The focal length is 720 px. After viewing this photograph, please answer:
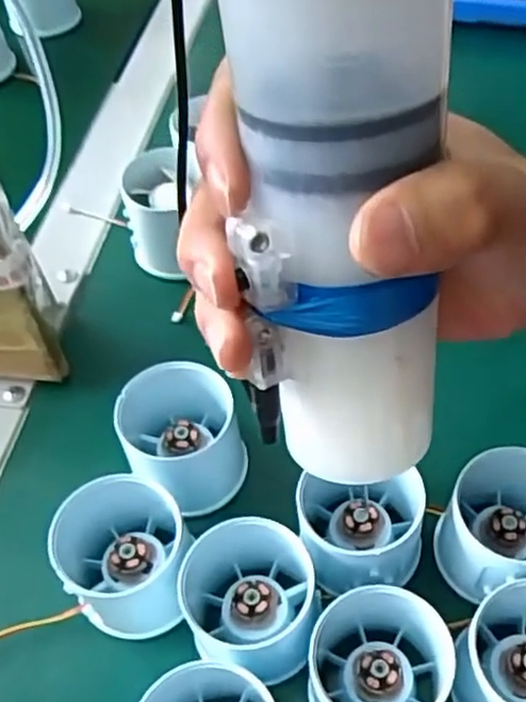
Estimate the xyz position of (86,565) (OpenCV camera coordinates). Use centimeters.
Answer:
(-7.6, 9.5, 31.5)

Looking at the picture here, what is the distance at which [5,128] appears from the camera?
0.614 metres

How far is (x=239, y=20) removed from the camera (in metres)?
0.164

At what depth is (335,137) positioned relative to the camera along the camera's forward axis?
0.552 ft

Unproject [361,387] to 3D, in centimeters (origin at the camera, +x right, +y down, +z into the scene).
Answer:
(3.1, 1.2, 21.6)

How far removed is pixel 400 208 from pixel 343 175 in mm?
16

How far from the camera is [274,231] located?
0.620 ft

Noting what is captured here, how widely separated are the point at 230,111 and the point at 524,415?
0.231 metres

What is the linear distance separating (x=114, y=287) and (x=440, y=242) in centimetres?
30.6

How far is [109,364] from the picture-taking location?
0.406 metres

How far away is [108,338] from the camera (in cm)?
41.9

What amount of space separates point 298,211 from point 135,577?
186 millimetres

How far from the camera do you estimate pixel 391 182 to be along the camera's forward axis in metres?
0.174

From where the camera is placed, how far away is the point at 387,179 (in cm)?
17.5

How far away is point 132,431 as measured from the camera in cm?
34.8

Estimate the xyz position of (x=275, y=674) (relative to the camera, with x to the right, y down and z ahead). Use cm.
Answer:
(0.6, 13.4, 28.6)
